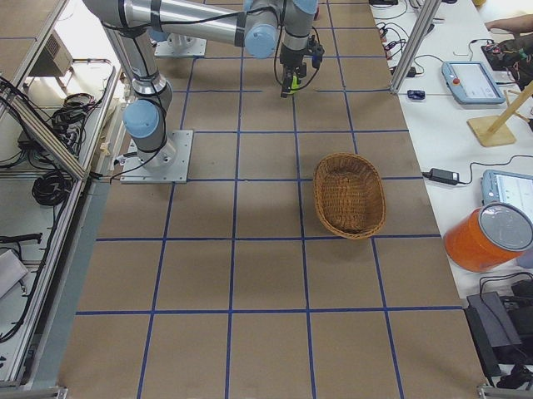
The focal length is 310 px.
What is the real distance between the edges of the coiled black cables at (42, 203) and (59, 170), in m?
0.22
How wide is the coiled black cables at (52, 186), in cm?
24.9
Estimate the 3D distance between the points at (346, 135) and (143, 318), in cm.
101.0
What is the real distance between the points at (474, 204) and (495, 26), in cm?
148.9
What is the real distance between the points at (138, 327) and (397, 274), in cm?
82.7
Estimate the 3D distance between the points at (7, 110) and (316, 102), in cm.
140.3
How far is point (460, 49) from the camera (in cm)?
169.3
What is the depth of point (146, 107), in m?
1.04
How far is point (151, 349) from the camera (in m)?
0.90
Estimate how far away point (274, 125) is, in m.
1.32
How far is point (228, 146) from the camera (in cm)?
126.5
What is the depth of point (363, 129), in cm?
130.4
